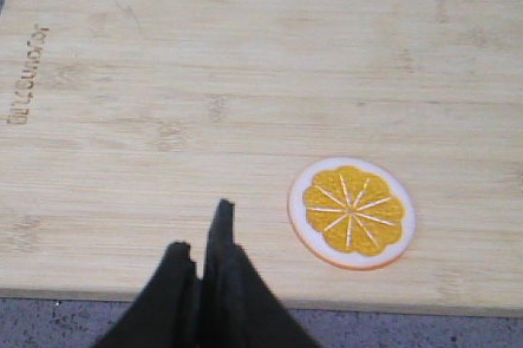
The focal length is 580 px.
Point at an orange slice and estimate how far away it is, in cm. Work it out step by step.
Pixel: (350, 210)
Opposite edges: (293, 184), (409, 242)
Size in the image = √((409 - 293)² + (242 - 184)²) = 130 px
Physical size ≈ 5.8 cm
Depth = focal length × physical size / size in the image = 580 × 5.8 / 130 = 25.9 cm
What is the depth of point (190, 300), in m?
0.11
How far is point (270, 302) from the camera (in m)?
0.09
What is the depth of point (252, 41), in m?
0.33
